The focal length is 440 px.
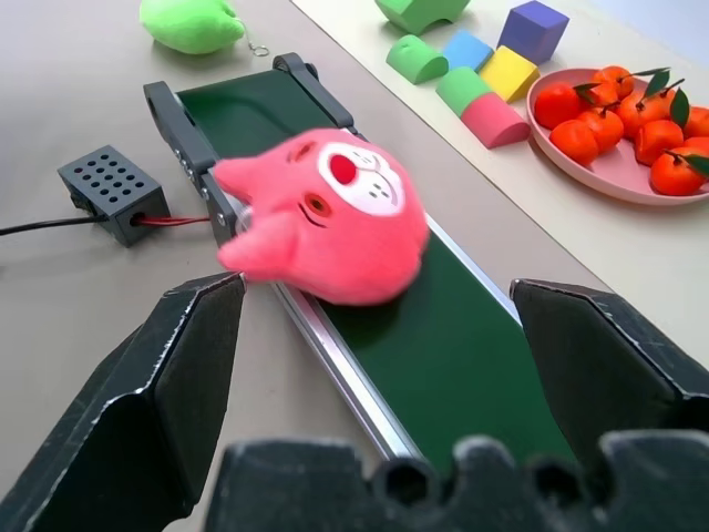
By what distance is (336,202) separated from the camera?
193mm

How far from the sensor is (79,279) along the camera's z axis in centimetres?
27.1

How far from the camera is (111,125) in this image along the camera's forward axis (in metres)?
0.359

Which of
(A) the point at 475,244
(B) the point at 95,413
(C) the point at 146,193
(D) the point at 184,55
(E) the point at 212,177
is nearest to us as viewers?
(B) the point at 95,413

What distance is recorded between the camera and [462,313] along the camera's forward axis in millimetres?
209

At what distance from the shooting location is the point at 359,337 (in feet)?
0.633

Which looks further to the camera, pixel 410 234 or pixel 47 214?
pixel 47 214

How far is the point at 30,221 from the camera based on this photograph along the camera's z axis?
292 millimetres

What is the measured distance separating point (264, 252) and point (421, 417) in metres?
0.092

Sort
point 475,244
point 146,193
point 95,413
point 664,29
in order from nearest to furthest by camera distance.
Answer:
point 95,413, point 146,193, point 475,244, point 664,29

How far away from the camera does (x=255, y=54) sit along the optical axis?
1.474ft

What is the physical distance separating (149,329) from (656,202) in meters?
0.409

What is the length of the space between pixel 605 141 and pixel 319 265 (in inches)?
12.82

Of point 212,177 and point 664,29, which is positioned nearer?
point 212,177

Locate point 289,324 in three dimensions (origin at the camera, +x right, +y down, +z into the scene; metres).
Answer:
(-0.036, 0.037, 0.271)

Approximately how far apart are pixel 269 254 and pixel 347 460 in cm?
13.7

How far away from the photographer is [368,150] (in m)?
0.219

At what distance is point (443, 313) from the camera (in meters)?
0.207

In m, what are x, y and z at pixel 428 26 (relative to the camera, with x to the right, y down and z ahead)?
(0.097, -0.291, 0.530)

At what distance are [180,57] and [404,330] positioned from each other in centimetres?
38.3

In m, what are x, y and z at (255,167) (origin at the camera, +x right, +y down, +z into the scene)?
(-0.044, -0.046, 0.207)

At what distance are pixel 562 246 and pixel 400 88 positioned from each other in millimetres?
227
